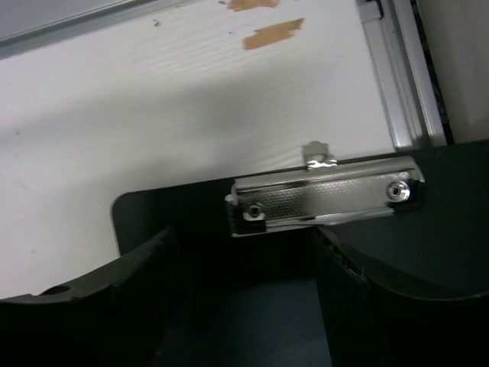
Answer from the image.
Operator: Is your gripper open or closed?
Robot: Open
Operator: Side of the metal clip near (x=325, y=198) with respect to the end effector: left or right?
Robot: Right
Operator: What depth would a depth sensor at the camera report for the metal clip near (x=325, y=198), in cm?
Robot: 14.7 centimeters
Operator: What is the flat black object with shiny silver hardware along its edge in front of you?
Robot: A clipboard
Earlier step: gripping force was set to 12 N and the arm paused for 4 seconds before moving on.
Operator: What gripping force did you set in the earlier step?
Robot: The gripping force was set to 12 N.
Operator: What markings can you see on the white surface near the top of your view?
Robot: Irregular tan-brown patches
